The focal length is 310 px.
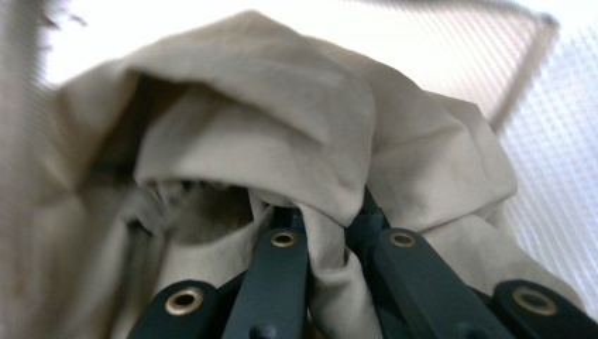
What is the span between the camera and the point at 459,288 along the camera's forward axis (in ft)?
0.201

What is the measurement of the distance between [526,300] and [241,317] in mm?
56

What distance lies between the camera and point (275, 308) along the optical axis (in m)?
0.059

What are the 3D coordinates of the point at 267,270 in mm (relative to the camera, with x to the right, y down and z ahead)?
(-7, 23, 70)

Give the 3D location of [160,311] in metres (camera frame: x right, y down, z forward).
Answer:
(-0.027, 0.028, 0.060)

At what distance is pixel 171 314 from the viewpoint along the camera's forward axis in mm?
59

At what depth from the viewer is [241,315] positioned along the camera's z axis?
0.188 feet

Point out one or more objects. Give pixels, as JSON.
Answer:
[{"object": "beige cloth", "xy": [270, 92]}]

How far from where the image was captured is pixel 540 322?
0.055 meters

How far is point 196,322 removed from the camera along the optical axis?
58 millimetres

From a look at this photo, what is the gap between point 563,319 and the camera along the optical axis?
0.182ft

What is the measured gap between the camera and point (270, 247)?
0.078 meters

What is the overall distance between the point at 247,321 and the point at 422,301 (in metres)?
0.034
